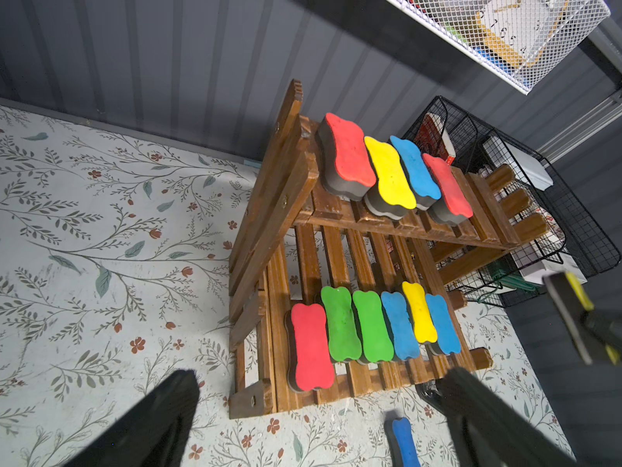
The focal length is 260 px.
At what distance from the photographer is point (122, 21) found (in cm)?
37.0

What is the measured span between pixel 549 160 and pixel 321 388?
2.718ft

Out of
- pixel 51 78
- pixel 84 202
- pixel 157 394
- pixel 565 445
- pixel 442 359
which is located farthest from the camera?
pixel 565 445

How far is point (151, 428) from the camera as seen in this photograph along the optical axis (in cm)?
7.2

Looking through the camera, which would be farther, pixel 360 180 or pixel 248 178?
pixel 248 178

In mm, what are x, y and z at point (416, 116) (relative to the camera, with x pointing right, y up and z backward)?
(227, 234, -553)

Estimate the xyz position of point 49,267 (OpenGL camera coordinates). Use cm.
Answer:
(-32.1, -3.9, -32.8)

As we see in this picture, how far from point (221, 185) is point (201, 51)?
7.84 inches

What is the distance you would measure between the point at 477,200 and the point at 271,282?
249 millimetres

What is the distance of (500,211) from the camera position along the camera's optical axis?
0.310 m

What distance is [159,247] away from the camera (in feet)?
1.288

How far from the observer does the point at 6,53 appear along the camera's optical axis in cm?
38.6

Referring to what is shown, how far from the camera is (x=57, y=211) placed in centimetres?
36.1

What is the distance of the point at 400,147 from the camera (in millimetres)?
236

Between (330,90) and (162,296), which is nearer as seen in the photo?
(162,296)

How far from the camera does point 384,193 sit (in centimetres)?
19.4

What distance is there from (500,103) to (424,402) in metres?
0.587

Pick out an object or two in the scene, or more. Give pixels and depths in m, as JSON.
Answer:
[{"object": "shelf", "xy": [363, 258], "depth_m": 0.330}]
